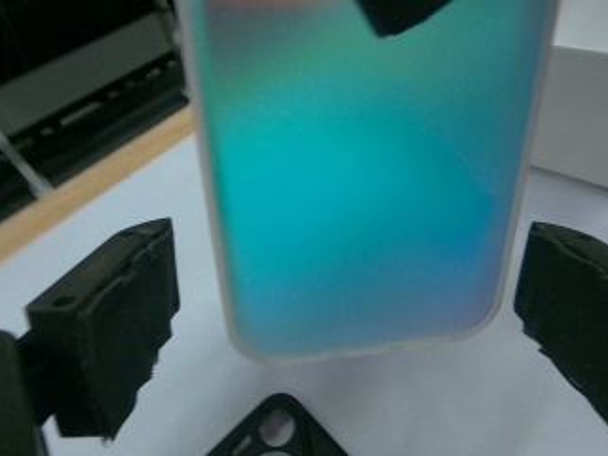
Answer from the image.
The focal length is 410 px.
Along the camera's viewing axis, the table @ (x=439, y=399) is 0.205 m out.
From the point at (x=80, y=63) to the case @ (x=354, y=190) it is 1.759 m.
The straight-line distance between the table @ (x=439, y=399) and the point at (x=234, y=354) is 0.118 m.
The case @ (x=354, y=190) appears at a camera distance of 0.096 m.
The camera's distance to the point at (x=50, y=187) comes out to 1.633 m.
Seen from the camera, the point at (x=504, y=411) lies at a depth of 0.195 m.
